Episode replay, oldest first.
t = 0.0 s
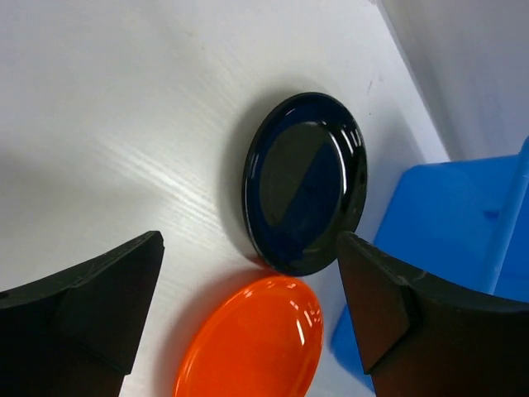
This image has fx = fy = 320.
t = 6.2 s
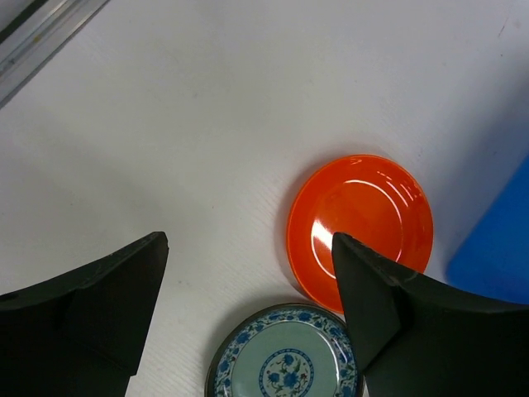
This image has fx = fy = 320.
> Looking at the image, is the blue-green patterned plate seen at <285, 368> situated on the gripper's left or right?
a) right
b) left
a
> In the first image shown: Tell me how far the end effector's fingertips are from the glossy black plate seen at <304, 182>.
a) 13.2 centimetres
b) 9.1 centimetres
a
